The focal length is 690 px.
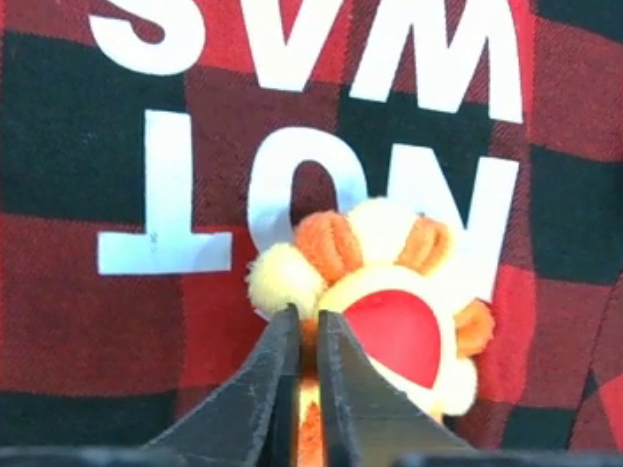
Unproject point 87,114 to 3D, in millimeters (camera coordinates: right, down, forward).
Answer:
(-47, -25, 145)

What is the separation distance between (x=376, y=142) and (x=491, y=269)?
47 millimetres

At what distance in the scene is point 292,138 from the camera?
16.0 cm

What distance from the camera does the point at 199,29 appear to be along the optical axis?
0.15 meters

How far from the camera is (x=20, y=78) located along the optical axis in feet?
0.46

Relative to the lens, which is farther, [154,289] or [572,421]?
[572,421]

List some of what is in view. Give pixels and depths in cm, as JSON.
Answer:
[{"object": "brooch", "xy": [400, 322], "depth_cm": 15.2}]

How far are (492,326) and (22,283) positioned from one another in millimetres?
109

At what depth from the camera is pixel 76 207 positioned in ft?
0.47

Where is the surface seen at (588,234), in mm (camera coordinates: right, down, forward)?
(81, 0, 201)

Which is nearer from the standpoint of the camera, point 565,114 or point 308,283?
point 308,283

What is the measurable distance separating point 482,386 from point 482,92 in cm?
7.8

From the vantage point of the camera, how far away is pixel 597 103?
0.679ft

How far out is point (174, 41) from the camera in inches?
5.91

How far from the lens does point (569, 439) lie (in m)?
0.20

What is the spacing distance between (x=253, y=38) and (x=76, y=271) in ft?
0.21

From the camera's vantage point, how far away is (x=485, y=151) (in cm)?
17.7

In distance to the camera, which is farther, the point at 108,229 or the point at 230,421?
the point at 108,229
